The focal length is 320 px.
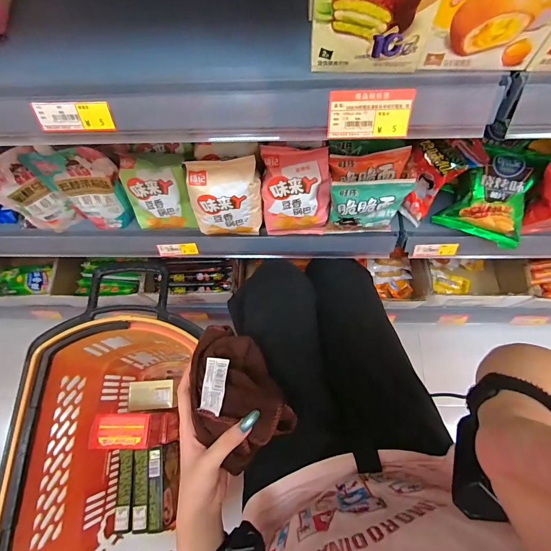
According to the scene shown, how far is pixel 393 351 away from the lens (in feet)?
1.639

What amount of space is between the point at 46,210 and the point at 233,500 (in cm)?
52.7

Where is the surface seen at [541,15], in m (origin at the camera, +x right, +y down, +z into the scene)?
(0.184, -0.180, 0.223)

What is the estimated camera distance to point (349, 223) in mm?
477

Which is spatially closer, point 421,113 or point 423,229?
point 421,113

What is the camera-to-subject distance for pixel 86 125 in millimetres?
290

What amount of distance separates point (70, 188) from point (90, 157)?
0.064 meters

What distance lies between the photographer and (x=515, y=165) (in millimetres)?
432

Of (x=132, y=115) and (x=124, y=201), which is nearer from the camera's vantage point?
(x=132, y=115)

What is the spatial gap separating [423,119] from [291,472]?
1.458ft

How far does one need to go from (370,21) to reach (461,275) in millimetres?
695

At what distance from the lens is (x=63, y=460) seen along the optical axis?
1.944 feet

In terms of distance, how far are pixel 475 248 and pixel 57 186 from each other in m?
0.656

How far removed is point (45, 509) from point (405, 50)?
2.634ft

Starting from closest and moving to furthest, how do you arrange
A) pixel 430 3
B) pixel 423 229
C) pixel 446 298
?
pixel 430 3, pixel 423 229, pixel 446 298

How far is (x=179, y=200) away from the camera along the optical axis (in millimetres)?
463

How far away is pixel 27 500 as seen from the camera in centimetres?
50.8

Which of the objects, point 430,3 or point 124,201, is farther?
point 124,201

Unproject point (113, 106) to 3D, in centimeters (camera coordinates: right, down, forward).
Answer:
(-14.2, -14.8, 28.2)

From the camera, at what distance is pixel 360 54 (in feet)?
0.824

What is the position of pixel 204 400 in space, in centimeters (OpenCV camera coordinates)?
(-7.2, 12.7, 32.9)

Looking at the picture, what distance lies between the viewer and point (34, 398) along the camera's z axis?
548mm

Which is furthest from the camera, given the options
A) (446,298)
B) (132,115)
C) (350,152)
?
(446,298)
